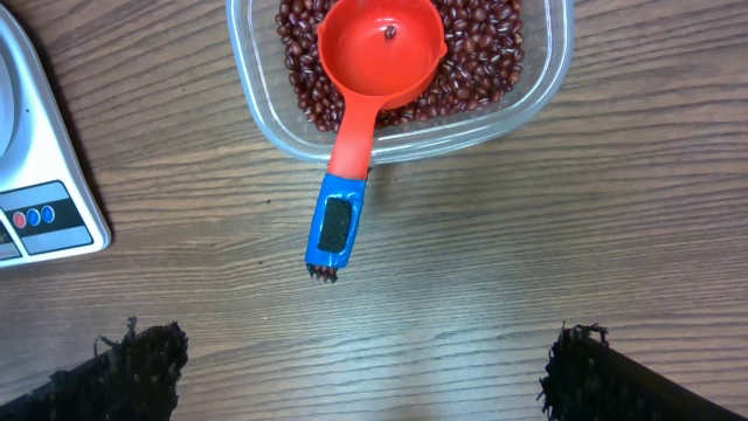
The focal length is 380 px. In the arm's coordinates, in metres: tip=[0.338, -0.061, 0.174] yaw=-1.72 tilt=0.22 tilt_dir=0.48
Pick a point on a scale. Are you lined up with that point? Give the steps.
Scale: pixel (53, 226)
Going straight down, the gripper lands at: (406, 194)
Error right in the image: about -0.281 m
Error up in the image: about -0.031 m
Image right, in the arm's axes = (cos(yaw), sin(yaw)) = (cos(-1.72), sin(-1.72)) = (-0.149, -0.989)
Image up, in the arm's axes = (-sin(yaw), cos(yaw)) = (0.989, -0.149)
Move = error right * image right + error up * image up = -0.281 * (-0.149, -0.989) + (-0.031) * (0.989, -0.149) = (0.011, 0.283) m
New position = tip + move = (0.338, -0.061) + (0.011, 0.283) = (0.349, 0.222) m
Distance to move = sqrt(0.011^2 + 0.283^2) = 0.283 m
Lined up (within 0.02 m)? 0.283 >= 0.02, so no
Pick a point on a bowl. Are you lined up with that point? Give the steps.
Bowl: pixel (414, 140)
Going straight down, the gripper lands at: (406, 194)
Error right in the image: about 0.007 m
Error up in the image: about 0.043 m
Image right, in the arm's axes = (cos(yaw), sin(yaw)) = (cos(-1.72), sin(-1.72)) = (-0.149, -0.989)
Image up, in the arm's axes = (-sin(yaw), cos(yaw)) = (0.989, -0.149)
Move = error right * image right + error up * image up = 0.007 * (-0.149, -0.989) + 0.043 * (0.989, -0.149) = (0.041, -0.013) m
New position = tip + move = (0.338, -0.061) + (0.041, -0.013) = (0.379, -0.074) m
Distance to move = sqrt(0.041^2 + (-0.013)^2) = 0.043 m
Lined up (within 0.02 m)? 0.043 >= 0.02, so no
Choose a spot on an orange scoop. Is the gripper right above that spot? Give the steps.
Orange scoop: pixel (380, 66)
Going straight down, the gripper lands at: (406, 194)
Error right in the image: about -0.013 m
Error up in the image: about 0.081 m
Image right, in the arm's axes = (cos(yaw), sin(yaw)) = (cos(-1.72), sin(-1.72)) = (-0.149, -0.989)
Image up, in the arm's axes = (-sin(yaw), cos(yaw)) = (0.989, -0.149)
Move = error right * image right + error up * image up = -0.013 * (-0.149, -0.989) + 0.081 * (0.989, -0.149) = (0.082, 0.001) m
New position = tip + move = (0.338, -0.061) + (0.082, 0.001) = (0.420, -0.060) m
Distance to move = sqrt(0.082^2 + 0.001^2) = 0.082 m
Lined up (within 0.02 m)? 0.082 >= 0.02, so no
